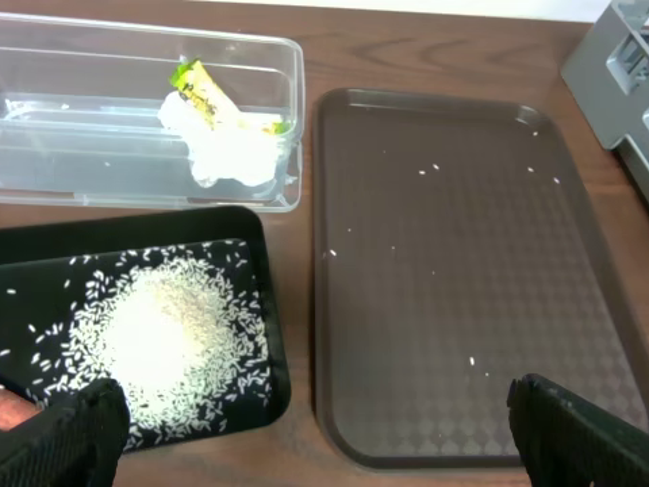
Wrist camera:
The surface at [2, 311] is at a depth of 0.349 m.
The surface at [636, 126] and the surface at [288, 222] sit about 0.412 m from each other.
The segment joining the surface at [588, 215] and the surface at [119, 398] has a length of 0.518 m.
The surface at [119, 398] lies at roughly 0.092 m from the camera.
Measured point to point, the surface at [156, 80] and the surface at [20, 75] are 0.135 m apart.
Seen from the camera, the surface at [588, 215] lies at a depth of 0.484 m.
The distance between the lens and the surface at [20, 75] is 0.434 m.
